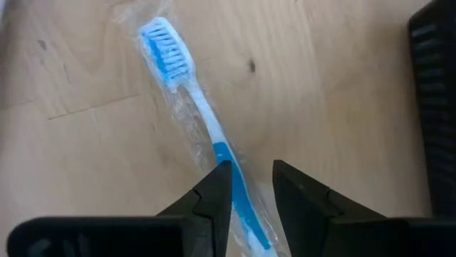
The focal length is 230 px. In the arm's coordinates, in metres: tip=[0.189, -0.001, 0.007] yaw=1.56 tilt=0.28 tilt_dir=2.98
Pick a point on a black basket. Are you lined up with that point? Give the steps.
Black basket: at (432, 22)
Going straight down, the gripper lands at: (248, 163)
Offset right in the picture ≈ 0.083 m
Offset up in the picture ≈ 0.068 m
Picture right, in the arm's axes = (cos(yaw), sin(yaw)) = (cos(1.56), sin(1.56)) = (0.011, 1.000)
Picture up, in the arm's axes = (-sin(yaw), cos(yaw)) = (-1.000, 0.011)
Move = offset right · picture right + offset up · picture up = 0.083 · (0.011, 1.000) + 0.068 · (-1.000, 0.011) = (-0.067, 0.084) m
Goal = tip + move = (0.189, -0.001) + (-0.067, 0.084) = (0.122, 0.083) m
Distance to move = √((-0.067)² + 0.084²) = 0.107 m
Lined up (within 0.02 m)? 0.107 ≥ 0.02, so no
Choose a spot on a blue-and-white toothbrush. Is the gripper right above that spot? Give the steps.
Blue-and-white toothbrush: at (169, 61)
Going straight down, the gripper lands at: (248, 163)
Offset right in the picture ≈ -0.040 m
Offset up in the picture ≈ 0.052 m
Picture right, in the arm's axes = (cos(yaw), sin(yaw)) = (cos(1.56), sin(1.56)) = (0.011, 1.000)
Picture up, in the arm's axes = (-sin(yaw), cos(yaw)) = (-1.000, 0.011)
Move = offset right · picture right + offset up · picture up = -0.040 · (0.011, 1.000) + 0.052 · (-1.000, 0.011) = (-0.052, -0.039) m
Goal = tip + move = (0.189, -0.001) + (-0.052, -0.039) = (0.137, -0.040) m
Distance to move = √((-0.052)² + (-0.039)²) = 0.065 m
Lined up (within 0.02 m)? 0.065 ≥ 0.02, so no
